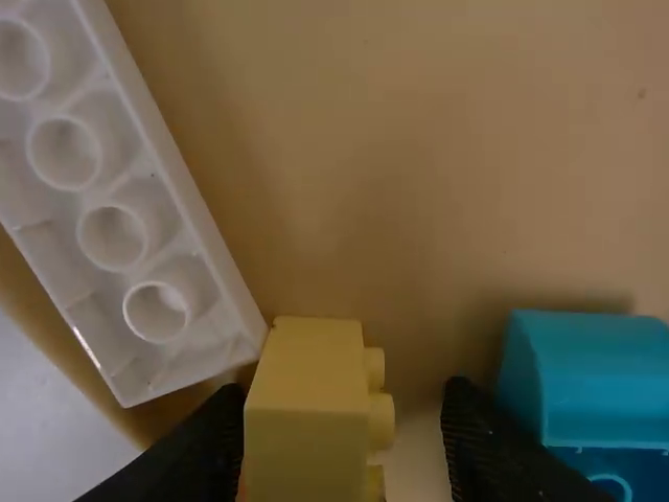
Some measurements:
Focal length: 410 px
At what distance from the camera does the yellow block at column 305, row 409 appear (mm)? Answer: Roughly 61 mm.
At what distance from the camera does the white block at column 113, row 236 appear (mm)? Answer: Roughly 76 mm.
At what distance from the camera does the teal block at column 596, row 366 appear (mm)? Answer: Roughly 75 mm.
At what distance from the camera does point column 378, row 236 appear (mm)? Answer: Roughly 87 mm.
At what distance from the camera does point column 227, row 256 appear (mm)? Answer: Roughly 81 mm.
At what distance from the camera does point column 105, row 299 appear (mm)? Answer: Roughly 79 mm.
